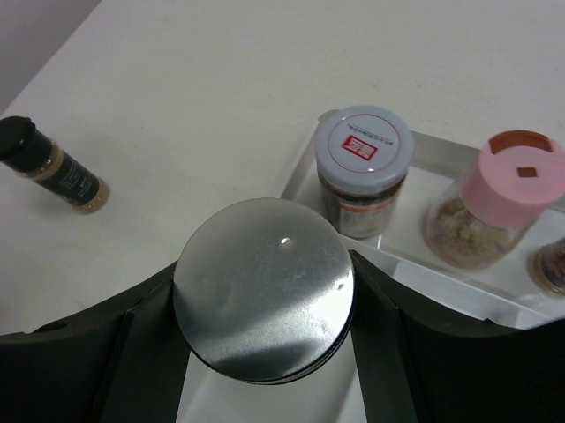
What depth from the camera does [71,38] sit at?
472 mm

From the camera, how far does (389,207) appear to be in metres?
0.249

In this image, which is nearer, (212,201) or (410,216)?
(410,216)

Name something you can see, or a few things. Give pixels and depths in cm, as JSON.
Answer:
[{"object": "grey-capped jar", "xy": [364, 167], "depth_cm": 21.2}, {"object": "pink-capped bottle", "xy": [510, 194], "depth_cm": 17.9}, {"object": "silver-capped jar", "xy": [263, 282], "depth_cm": 10.5}]

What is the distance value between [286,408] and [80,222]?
0.262 meters

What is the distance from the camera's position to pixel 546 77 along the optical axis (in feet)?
1.089

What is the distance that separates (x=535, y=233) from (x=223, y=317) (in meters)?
0.276

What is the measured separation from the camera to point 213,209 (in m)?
0.328

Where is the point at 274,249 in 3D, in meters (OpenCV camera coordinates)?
(-0.003, 0.011, 0.109)

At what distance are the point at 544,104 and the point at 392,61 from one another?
0.149 meters

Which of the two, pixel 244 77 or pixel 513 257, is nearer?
pixel 513 257

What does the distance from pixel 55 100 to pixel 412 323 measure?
0.499 m

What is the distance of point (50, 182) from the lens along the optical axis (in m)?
0.294

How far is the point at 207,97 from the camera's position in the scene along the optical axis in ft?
1.270

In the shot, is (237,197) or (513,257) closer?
(513,257)

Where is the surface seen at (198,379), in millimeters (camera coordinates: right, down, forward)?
(-66, 126, 263)

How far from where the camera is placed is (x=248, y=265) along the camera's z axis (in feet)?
0.354

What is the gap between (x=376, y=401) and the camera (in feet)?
0.320
